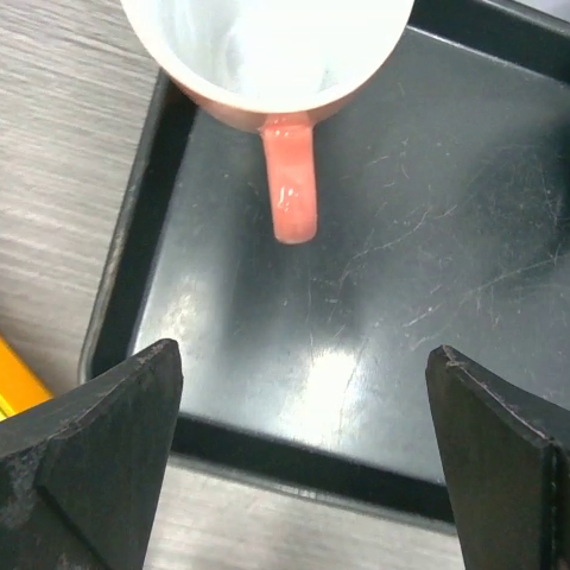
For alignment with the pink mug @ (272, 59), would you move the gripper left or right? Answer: Left for the pink mug @ (272, 59).
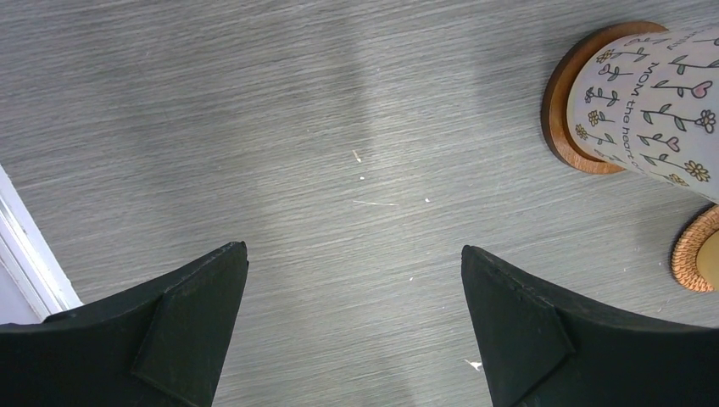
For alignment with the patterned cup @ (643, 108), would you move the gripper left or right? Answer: Right for the patterned cup @ (643, 108).
